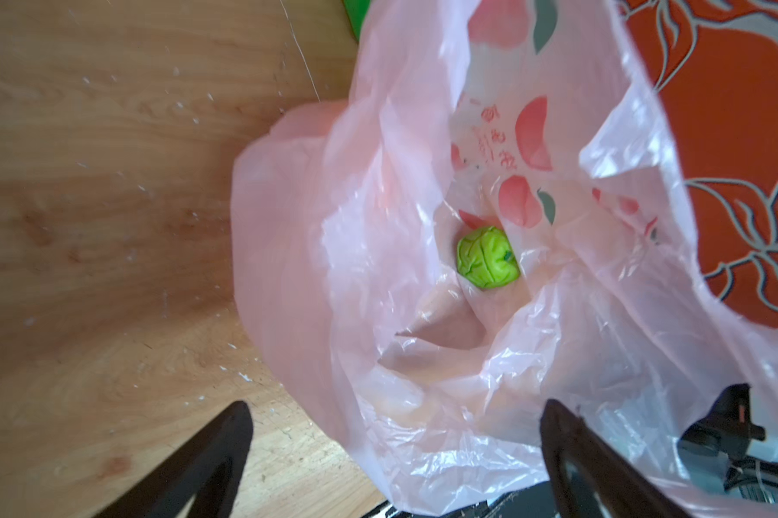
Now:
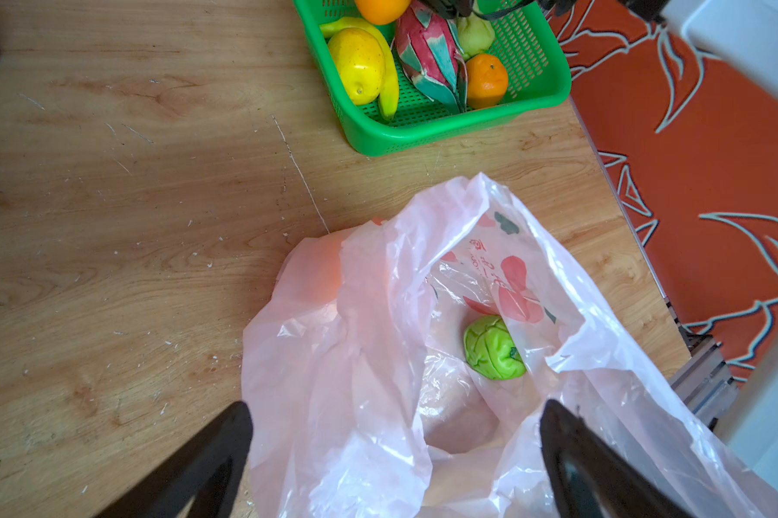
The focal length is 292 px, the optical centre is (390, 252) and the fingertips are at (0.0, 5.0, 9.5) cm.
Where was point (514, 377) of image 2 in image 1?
[506, 282]
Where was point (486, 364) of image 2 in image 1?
[480, 267]
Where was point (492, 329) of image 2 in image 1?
[488, 233]
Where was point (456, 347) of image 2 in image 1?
[448, 256]
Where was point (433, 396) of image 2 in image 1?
[423, 299]
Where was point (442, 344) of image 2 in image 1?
[435, 247]
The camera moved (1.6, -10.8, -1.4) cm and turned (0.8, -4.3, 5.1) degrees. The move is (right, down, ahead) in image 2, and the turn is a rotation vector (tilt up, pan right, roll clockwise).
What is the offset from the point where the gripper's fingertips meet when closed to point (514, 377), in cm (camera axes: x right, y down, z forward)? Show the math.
Same point in image 1: (506, 282)
Lens distortion: small
Corrected for the turn = (506, 282) rotated by (-0.8, 4.3, -5.1) degrees = (535, 275)
Shift in y = 275 - 377 = -102 px
Pixels from centre = 275 - 252 = 23 px
Depth = (focal length · move down - pixels from centre · move ahead) / shift = (292 · (-10.8) - 23 · (-1.4)) / (-102) = (-3153.6 - (-32.2)) / (-102) = -3121.4 / (-102) = 30.6 cm
Right of the camera ≈ 13.0 cm
Down from the camera ≈ 12.3 cm
From the fingertips = (right, down, depth) - fingertips = (13.0, 12.3, 30.6) - (0.0, 5.0, 9.5) = (13.0, 7.3, 21.1) cm
Is that point where the fingertips would close? no
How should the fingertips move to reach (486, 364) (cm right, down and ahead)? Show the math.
Same point in image 1: (480, 267)
Lens distortion: small
Corrected for the turn = (480, 267) rotated by (-0.8, 4.3, -5.1) degrees = (506, 262)
Shift in y = 262 - 364 = -102 px
Pixels from centre = 262 - 252 = 10 px
Depth = (focal length · move down - pixels from centre · move ahead) / shift = (292 · (-10.8) - 10 · (-1.4)) / (-102) = (-3153.6 - (-14)) / (-102) = -3139.6 / (-102) = 30.8 cm
Right of the camera ≈ 10.2 cm
Down from the camera ≈ 11.1 cm
From the fingertips = (right, down, depth) - fingertips = (10.2, 11.1, 30.8) - (0.0, 5.0, 9.5) = (10.2, 6.1, 21.3) cm
Is that point where the fingertips would close? no
